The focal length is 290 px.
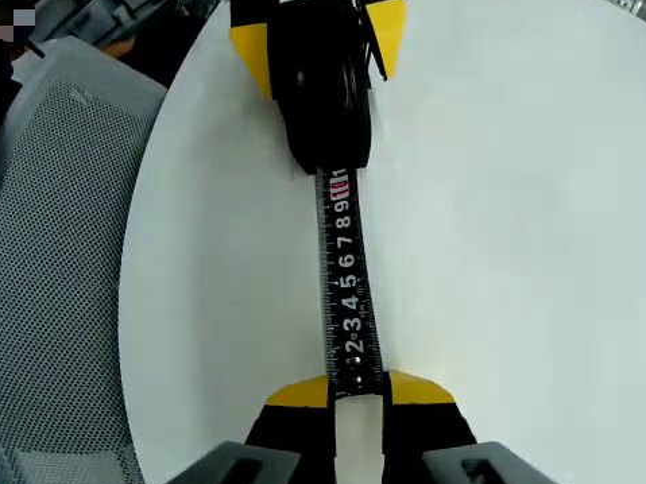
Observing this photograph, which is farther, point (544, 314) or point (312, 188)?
point (312, 188)

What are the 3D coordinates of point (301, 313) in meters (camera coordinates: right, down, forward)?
(-0.011, 0.036, 0.142)

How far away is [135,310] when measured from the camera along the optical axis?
0.168 metres

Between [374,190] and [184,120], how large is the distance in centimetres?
18.6

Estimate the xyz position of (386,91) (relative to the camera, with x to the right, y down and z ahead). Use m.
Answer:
(0.041, -0.107, 0.177)

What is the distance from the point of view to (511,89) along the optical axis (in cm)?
15.7

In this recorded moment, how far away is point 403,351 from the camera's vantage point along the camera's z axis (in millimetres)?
125

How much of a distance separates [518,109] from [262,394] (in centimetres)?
24.3

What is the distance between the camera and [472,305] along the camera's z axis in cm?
12.3

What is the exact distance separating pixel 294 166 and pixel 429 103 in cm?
10.0

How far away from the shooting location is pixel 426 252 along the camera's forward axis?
0.448 ft

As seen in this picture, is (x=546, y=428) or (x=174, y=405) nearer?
(x=546, y=428)

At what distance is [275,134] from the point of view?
18.4 centimetres

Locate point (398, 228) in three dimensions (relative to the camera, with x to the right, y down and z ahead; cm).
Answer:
(3.9, -0.7, 14.4)

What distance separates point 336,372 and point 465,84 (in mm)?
205

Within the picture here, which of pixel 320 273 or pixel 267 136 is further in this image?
pixel 267 136

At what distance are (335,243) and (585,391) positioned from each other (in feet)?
0.544

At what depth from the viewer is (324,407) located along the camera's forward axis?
8.1cm

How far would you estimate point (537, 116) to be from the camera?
14.6 centimetres

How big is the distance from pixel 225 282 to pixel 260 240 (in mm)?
32

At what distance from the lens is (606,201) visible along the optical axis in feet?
0.380

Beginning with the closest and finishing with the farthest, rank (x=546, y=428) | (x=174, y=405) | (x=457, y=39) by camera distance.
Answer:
(x=546, y=428) < (x=174, y=405) < (x=457, y=39)

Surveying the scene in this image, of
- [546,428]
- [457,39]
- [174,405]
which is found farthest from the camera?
[457,39]
